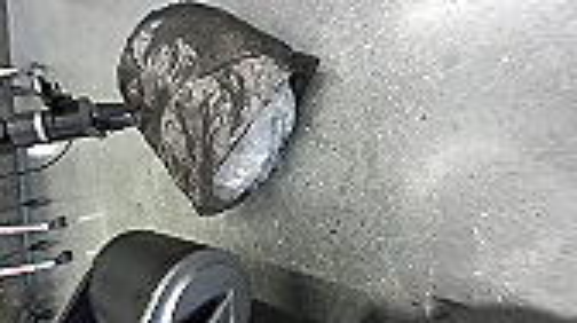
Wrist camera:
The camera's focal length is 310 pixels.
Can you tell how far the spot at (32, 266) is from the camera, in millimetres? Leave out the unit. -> 1479
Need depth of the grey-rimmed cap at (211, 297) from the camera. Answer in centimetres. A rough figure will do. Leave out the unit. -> 31
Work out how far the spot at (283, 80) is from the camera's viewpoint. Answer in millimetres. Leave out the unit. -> 445
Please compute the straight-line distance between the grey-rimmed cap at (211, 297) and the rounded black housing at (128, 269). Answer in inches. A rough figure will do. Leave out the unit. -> 5
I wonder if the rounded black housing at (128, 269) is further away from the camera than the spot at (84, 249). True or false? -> False
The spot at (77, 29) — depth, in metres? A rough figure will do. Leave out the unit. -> 1.26
